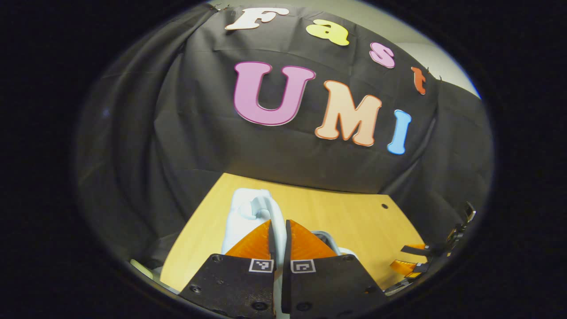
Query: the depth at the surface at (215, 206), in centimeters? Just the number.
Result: 50.7
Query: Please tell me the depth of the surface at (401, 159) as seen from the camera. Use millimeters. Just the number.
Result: 700
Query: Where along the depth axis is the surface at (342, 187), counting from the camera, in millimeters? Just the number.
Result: 771
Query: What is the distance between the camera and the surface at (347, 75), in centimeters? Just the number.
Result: 49.6
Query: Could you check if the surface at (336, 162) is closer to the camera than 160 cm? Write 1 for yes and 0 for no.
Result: 1
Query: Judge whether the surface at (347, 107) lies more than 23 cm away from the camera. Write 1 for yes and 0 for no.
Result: 1
